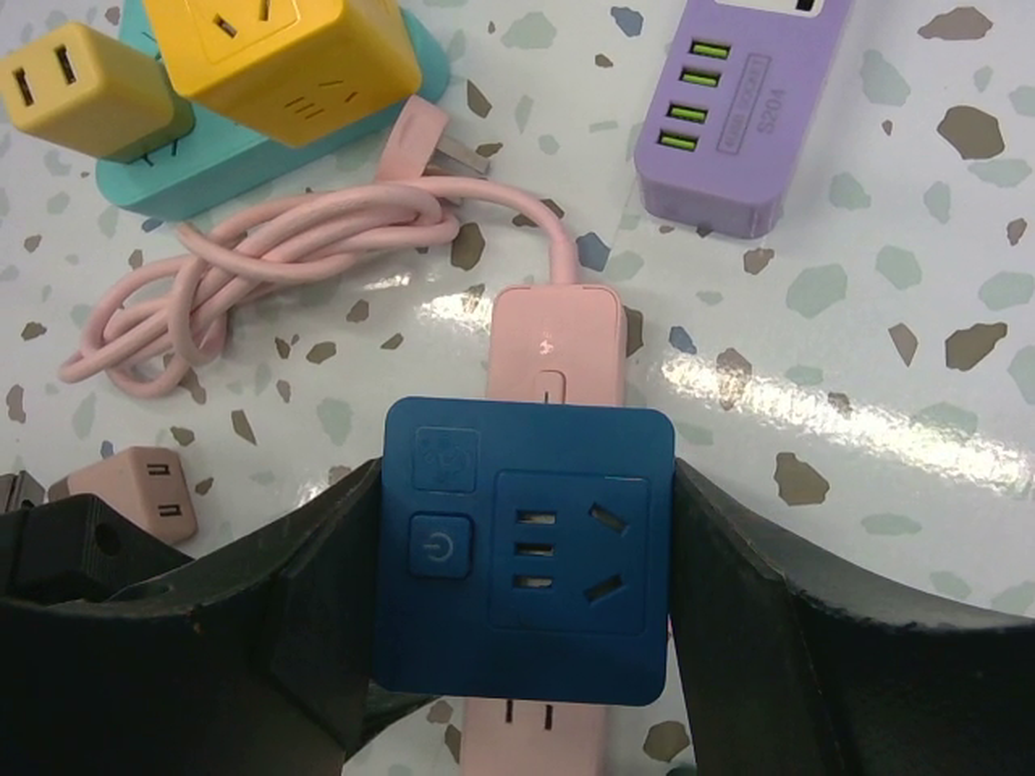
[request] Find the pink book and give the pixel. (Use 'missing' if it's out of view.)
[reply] missing
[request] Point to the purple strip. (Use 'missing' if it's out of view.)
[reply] (736, 113)
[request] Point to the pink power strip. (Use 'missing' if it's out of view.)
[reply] (553, 340)
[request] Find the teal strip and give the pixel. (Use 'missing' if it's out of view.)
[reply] (245, 162)
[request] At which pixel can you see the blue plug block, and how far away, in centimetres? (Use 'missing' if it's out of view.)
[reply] (526, 487), 13 centimeters
